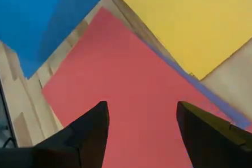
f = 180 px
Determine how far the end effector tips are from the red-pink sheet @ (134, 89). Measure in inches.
roughly 7.8 in
